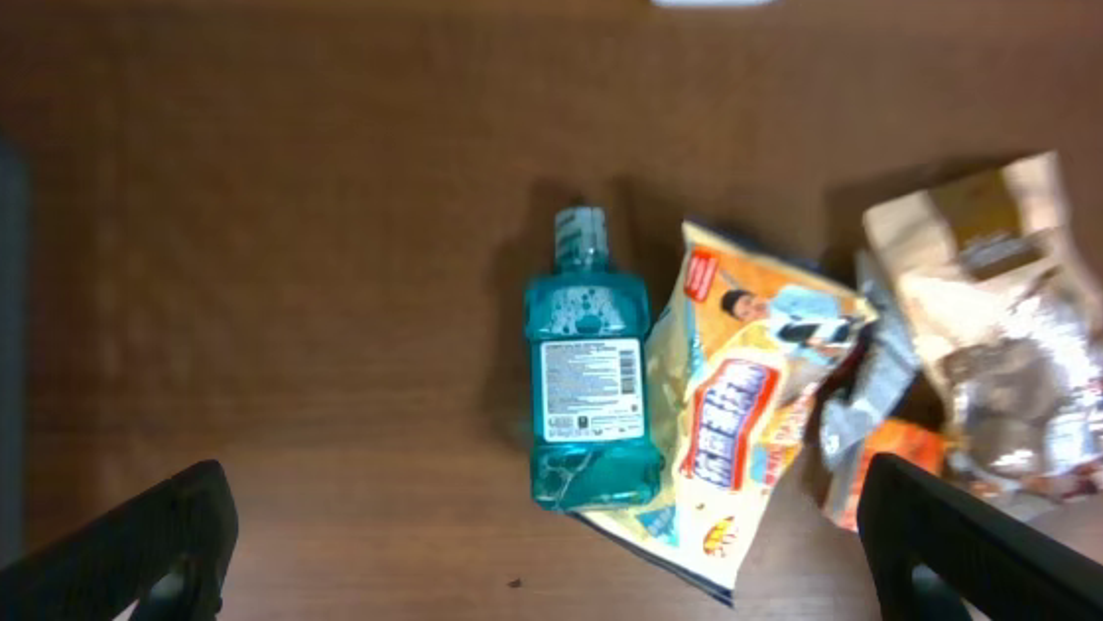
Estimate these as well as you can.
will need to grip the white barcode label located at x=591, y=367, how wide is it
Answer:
Somewhere near 0.057 metres.
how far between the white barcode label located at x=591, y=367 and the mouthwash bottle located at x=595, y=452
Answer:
Approximately 0.048 metres.
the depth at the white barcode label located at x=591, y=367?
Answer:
0.368 metres from the camera.
